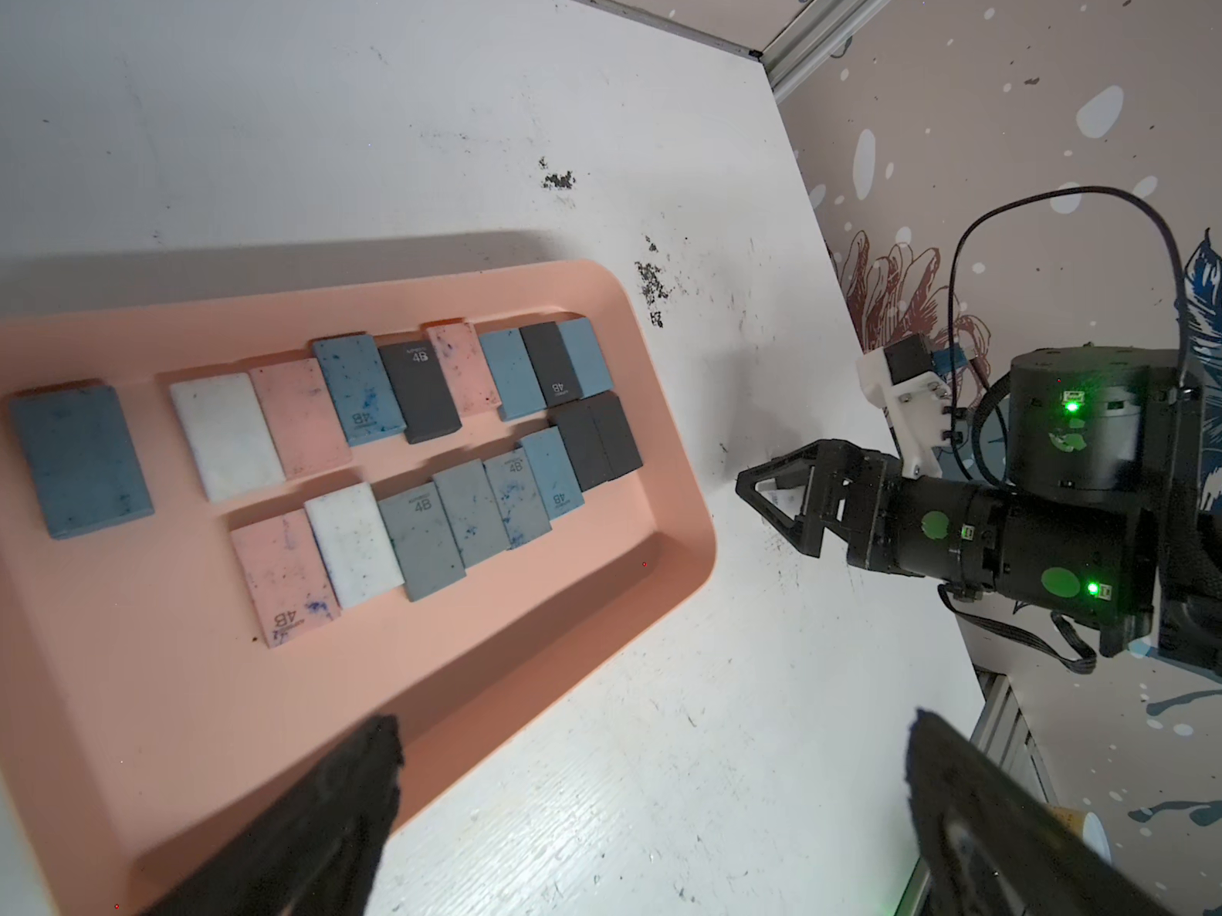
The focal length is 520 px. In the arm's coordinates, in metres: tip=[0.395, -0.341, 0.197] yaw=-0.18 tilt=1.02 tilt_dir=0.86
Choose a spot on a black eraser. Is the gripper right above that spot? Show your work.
Black eraser: pixel (419, 383)
Where the gripper would land: (388, 686)
Error right in the picture ≈ -0.010 m, ignoring height (the point only appears right of the landing spot because of the viewpoint)
Error up in the picture ≈ 0.126 m
Picture right, in the arm's axes = (cos(yaw), sin(yaw)) = (cos(-0.18), sin(-0.18)) = (0.984, -0.179)
Picture up, in the arm's axes = (-sin(yaw), cos(yaw)) = (0.179, 0.984)
Move = error right * picture right + error up * picture up = -0.010 * (0.984, -0.179) + 0.126 * (0.179, 0.984) = (0.013, 0.126) m
Target = tip + move = (0.395, -0.341) + (0.013, 0.126) = (0.408, -0.215) m
Distance to move = sqrt(0.013^2 + 0.126^2) = 0.127 m
Lined up (within 0.02 m)? 0.127 >= 0.02, so no
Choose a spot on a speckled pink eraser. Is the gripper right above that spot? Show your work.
Speckled pink eraser: pixel (284, 579)
Where the gripper would land: (388, 686)
Error right in the picture ≈ -0.047 m
Error up in the picture ≈ 0.038 m
Picture right, in the arm's axes = (cos(yaw), sin(yaw)) = (cos(-0.18), sin(-0.18)) = (0.984, -0.179)
Picture up, in the arm's axes = (-sin(yaw), cos(yaw)) = (0.179, 0.984)
Move = error right * picture right + error up * picture up = -0.047 * (0.984, -0.179) + 0.038 * (0.179, 0.984) = (-0.039, 0.046) m
Target = tip + move = (0.395, -0.341) + (-0.039, 0.046) = (0.356, -0.295) m
Distance to move = sqrt((-0.039)^2 + 0.046^2) = 0.060 m
Lined up (within 0.02 m)? 0.060 >= 0.02, so no
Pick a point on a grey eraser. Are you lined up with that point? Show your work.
Grey eraser: pixel (423, 540)
Where the gripper would land: (388, 686)
Error right in the picture ≈ 0.002 m
Error up in the picture ≈ 0.057 m
Picture right, in the arm's axes = (cos(yaw), sin(yaw)) = (cos(-0.18), sin(-0.18)) = (0.984, -0.179)
Picture up, in the arm's axes = (-sin(yaw), cos(yaw)) = (0.179, 0.984)
Move = error right * picture right + error up * picture up = 0.002 * (0.984, -0.179) + 0.057 * (0.179, 0.984) = (0.012, 0.056) m
Target = tip + move = (0.395, -0.341) + (0.012, 0.056) = (0.407, -0.285) m
Distance to move = sqrt(0.012^2 + 0.056^2) = 0.057 m
Lined up (within 0.02 m)? 0.057 >= 0.02, so no
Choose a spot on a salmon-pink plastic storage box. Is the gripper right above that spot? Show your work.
Salmon-pink plastic storage box: pixel (113, 671)
Where the gripper would land: (388, 686)
Error right in the picture ≈ -0.087 m
Error up in the picture ≈ 0.008 m
Picture right, in the arm's axes = (cos(yaw), sin(yaw)) = (cos(-0.18), sin(-0.18)) = (0.984, -0.179)
Picture up, in the arm's axes = (-sin(yaw), cos(yaw)) = (0.179, 0.984)
Move = error right * picture right + error up * picture up = -0.087 * (0.984, -0.179) + 0.008 * (0.179, 0.984) = (-0.084, 0.023) m
Target = tip + move = (0.395, -0.341) + (-0.084, 0.023) = (0.311, -0.318) m
Distance to move = sqrt((-0.084)^2 + 0.023^2) = 0.087 m
Lined up (within 0.02 m)? 0.087 >= 0.02, so no
